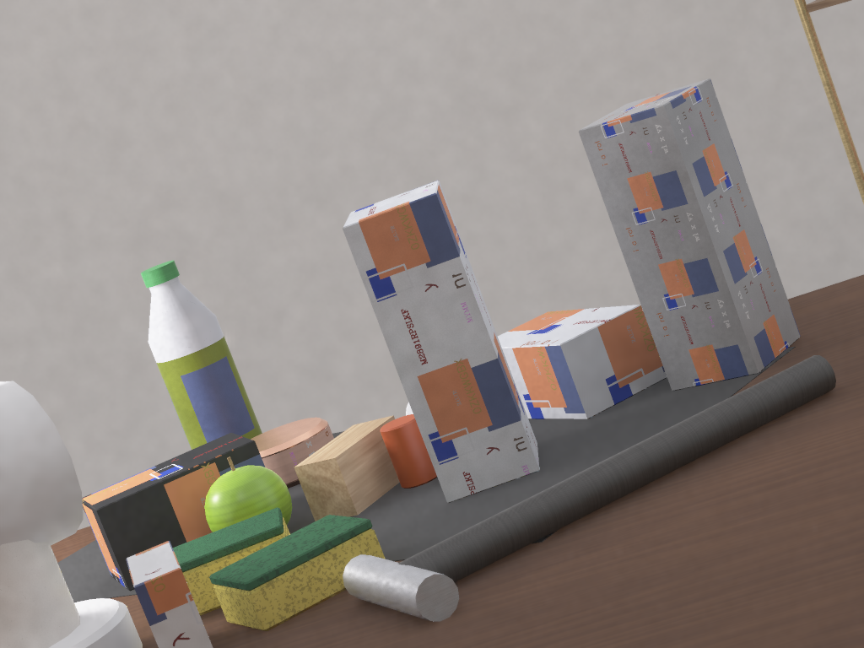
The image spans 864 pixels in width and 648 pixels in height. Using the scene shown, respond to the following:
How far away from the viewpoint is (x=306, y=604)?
1.332m

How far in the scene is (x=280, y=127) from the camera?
15.289 ft

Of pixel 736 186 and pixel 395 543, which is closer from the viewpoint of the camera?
pixel 395 543

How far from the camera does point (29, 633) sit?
1.329 metres

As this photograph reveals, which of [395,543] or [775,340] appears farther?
[775,340]

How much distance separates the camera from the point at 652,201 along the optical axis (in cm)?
149.5

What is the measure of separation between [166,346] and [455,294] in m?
0.435

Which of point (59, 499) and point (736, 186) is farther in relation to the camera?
point (736, 186)

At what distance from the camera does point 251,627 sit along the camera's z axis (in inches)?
52.56

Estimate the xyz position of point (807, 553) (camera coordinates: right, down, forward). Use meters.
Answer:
(0.191, 0.117, 1.096)

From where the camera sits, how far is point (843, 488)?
46.40 inches

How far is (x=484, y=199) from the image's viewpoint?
4.672 meters

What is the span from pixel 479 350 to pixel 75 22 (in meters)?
3.356

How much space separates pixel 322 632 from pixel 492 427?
233 millimetres

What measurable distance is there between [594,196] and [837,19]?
2.078 ft

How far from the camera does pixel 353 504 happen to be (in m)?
1.525

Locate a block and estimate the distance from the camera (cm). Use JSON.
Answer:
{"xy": [348, 472], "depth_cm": 152.8}

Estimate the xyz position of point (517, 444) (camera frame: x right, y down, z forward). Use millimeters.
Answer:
(58, 81, 1454)
